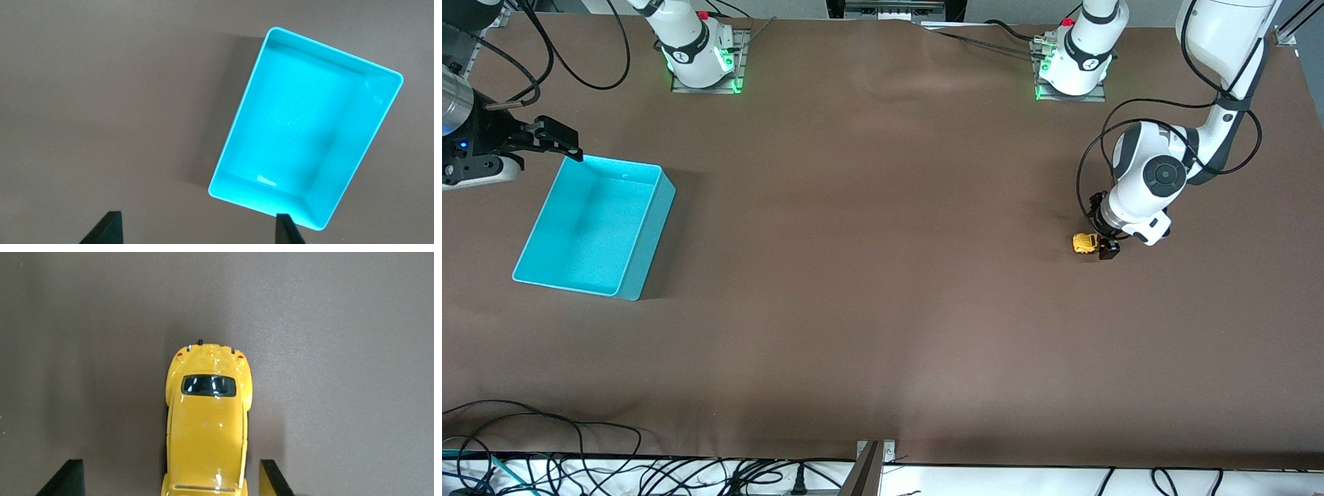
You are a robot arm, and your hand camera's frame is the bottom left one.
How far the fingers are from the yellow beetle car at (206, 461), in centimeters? approximately 3.4 centimeters
